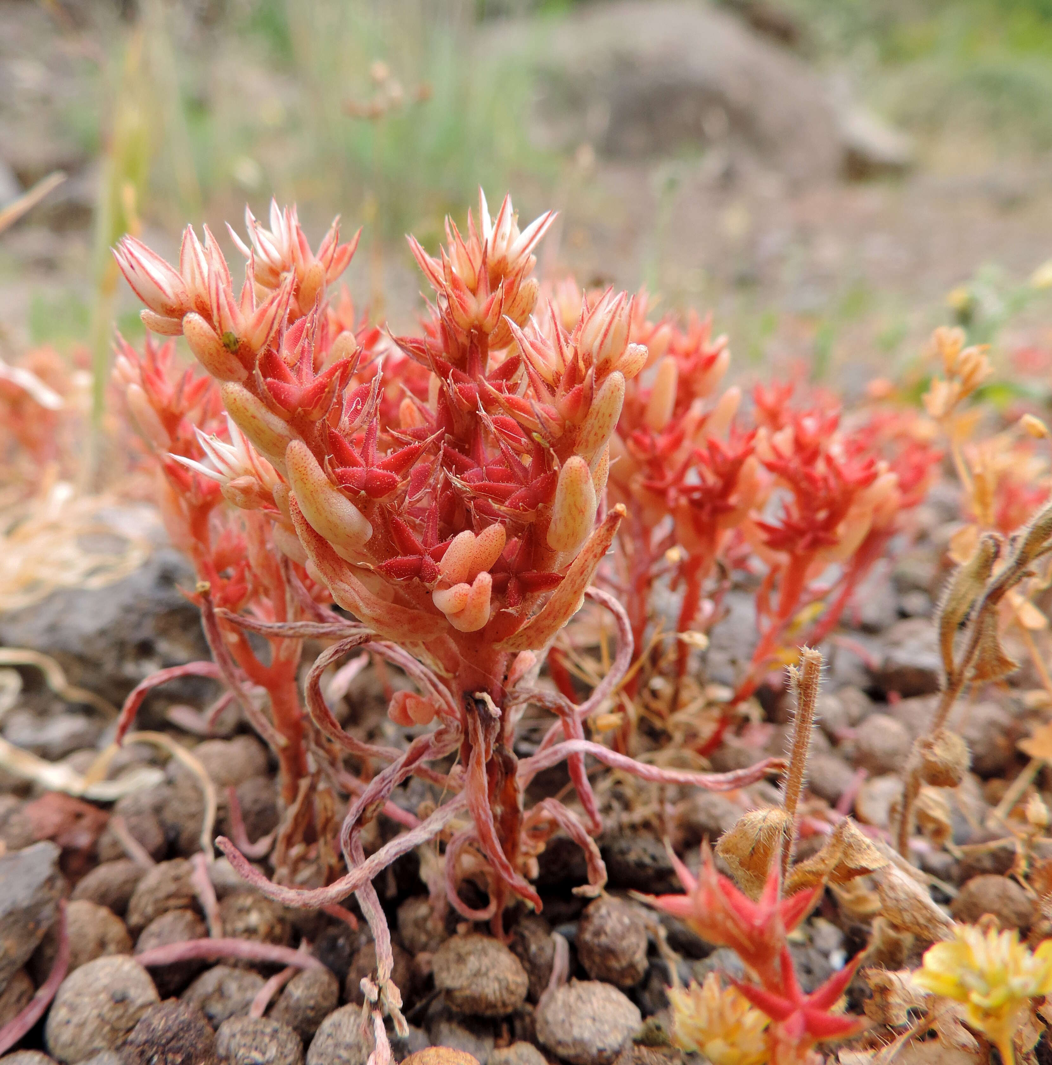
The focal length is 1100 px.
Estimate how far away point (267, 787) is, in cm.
12.7
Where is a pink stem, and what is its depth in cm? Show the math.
Location: (646, 769)
Edges: (523, 758), (783, 771)
Size in the image = √((783 − 523)² + (771 − 758)²) = 260 px
Real size ≈ 2.3 cm
Depth = focal length × real size / size in the image = 1100 × 2.3 / 260 = 9.7 cm
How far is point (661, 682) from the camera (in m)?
0.13
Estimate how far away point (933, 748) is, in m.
0.10
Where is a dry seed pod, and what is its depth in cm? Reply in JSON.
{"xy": [754, 847], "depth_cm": 8.6}
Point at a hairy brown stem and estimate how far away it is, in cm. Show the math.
Location: (798, 745)
Edges: (784, 880), (811, 648)
Size in the image = √((811 − 784)² + (880 − 648)²) = 234 px
Real size ≈ 1.9 cm
Depth = focal length × real size / size in the image = 1100 × 1.9 / 234 = 8.9 cm
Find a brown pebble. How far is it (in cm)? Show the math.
Location: (83, 937)
Edges: (30, 963), (121, 920)
Size in the image = √((121 − 30)² + (963 − 920)²) = 101 px
Real size ≈ 1.0 cm
Depth = focal length × real size / size in the image = 1100 × 1.0 / 101 = 10.9 cm
